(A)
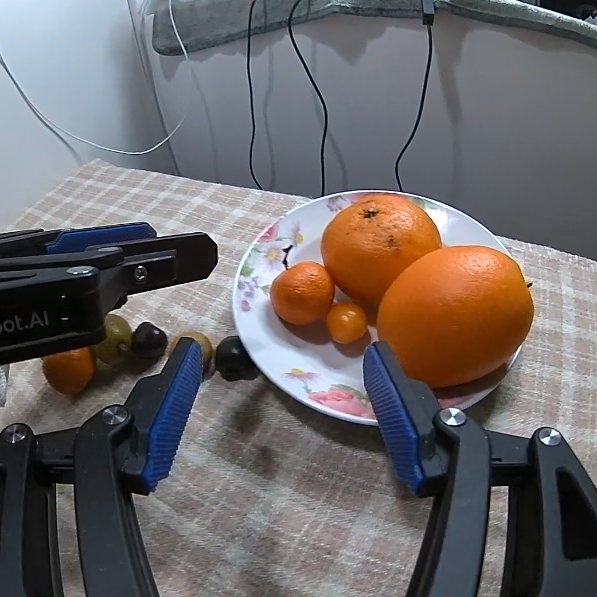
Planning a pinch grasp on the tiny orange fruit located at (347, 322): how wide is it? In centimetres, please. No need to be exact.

2 cm

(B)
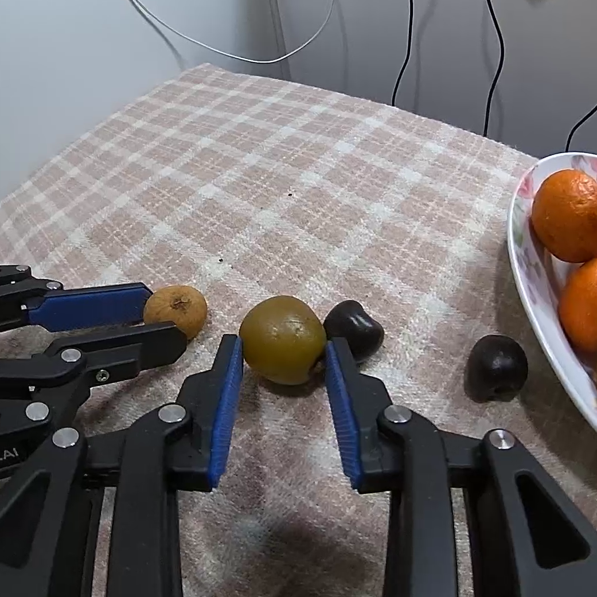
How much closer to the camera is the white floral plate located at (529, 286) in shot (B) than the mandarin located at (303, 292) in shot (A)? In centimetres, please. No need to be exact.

8 cm

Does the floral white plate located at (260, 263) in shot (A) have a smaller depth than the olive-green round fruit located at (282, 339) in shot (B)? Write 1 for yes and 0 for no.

0

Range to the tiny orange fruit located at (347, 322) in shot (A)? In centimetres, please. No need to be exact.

19 cm

